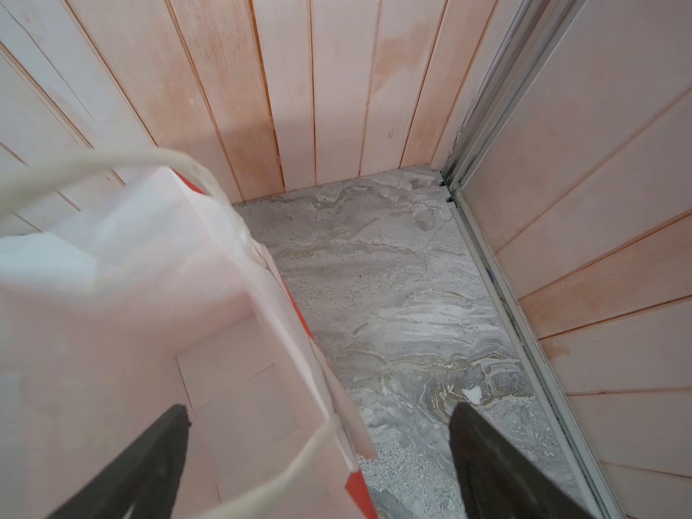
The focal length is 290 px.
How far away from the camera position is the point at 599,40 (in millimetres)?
283

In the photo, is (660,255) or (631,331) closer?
(660,255)

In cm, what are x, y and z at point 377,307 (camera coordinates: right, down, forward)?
(3.8, 5.8, 38.6)

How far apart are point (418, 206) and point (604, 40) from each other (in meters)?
0.23

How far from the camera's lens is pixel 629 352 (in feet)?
1.08

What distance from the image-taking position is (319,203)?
441mm

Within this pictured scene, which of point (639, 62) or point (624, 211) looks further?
point (624, 211)

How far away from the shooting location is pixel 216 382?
0.34 metres

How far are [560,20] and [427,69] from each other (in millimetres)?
121

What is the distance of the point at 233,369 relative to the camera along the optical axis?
34.3cm

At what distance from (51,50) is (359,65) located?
0.919ft

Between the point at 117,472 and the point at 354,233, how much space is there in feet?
1.25

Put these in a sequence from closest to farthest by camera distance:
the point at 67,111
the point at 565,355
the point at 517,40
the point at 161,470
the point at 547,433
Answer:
the point at 161,470, the point at 67,111, the point at 517,40, the point at 547,433, the point at 565,355

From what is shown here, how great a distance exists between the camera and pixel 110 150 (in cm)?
30.4

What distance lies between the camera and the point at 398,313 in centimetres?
38.5

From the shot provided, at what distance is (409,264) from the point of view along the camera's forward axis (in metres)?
0.41

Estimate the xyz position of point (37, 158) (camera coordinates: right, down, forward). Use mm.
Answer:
(-342, -105, 286)

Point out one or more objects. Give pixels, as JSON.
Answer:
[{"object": "cord handle", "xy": [57, 175]}]
